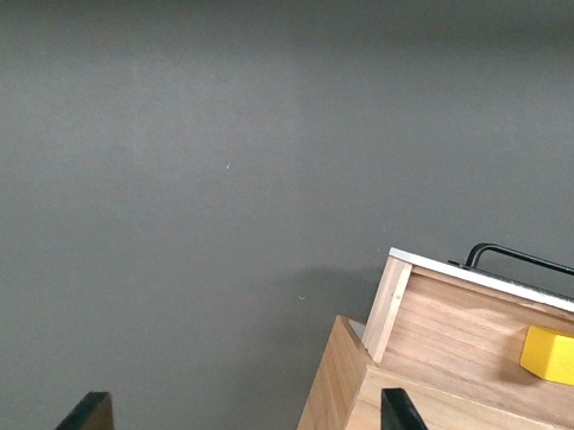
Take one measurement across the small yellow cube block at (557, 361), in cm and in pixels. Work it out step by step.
Real size ~ 4.9 cm
Endpoints: (553, 380), (565, 334)
Apparent size = sqrt((565 - 553)**2 + (380 - 334)**2) = 48 px
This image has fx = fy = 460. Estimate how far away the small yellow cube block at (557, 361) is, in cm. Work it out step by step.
Distance = focal length * real size / apparent size = 460 * 4.9 / 48 = 47.0 cm
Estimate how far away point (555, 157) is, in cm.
62.2
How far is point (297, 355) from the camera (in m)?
0.647
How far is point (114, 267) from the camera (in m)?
0.631
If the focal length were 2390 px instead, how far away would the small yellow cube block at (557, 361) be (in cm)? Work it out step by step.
Distance = focal length * real size / apparent size = 2390 * 4.9 / 48 = 244.0 cm
